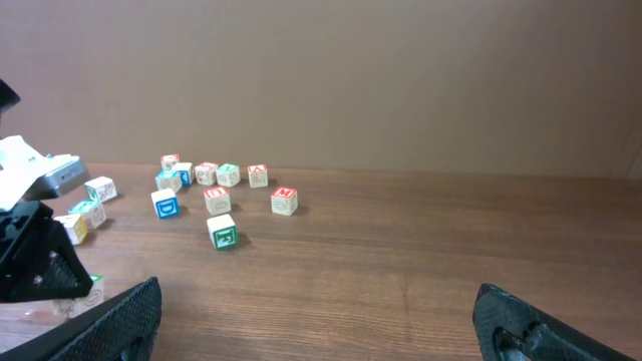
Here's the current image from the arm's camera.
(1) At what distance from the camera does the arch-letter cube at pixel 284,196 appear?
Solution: About 48.0 centimeters
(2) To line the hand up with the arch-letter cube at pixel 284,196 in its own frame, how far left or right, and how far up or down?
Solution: Left: 5.2 centimeters, down: 15.0 centimeters
